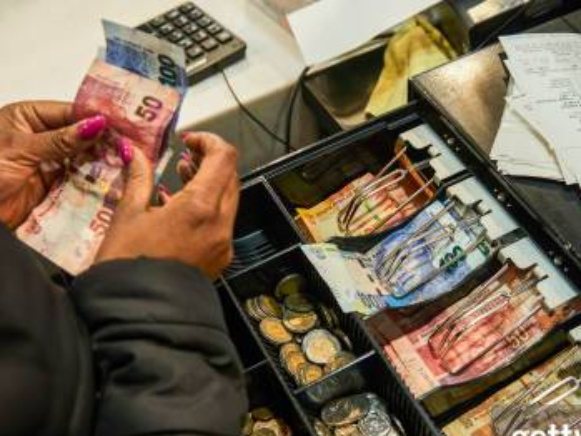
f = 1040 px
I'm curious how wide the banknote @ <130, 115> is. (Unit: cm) roughly 5.9 centimetres
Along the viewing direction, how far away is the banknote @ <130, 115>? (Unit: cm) Around 63.6 centimetres.
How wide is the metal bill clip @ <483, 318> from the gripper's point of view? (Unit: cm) Somewhere near 4.1 centimetres.
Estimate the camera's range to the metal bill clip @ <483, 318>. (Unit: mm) It's about 718 millimetres away.
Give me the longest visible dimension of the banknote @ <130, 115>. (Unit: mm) I make the banknote @ <130, 115> about 151 millimetres.
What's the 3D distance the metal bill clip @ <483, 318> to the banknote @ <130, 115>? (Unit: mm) Looks like 266 millimetres.
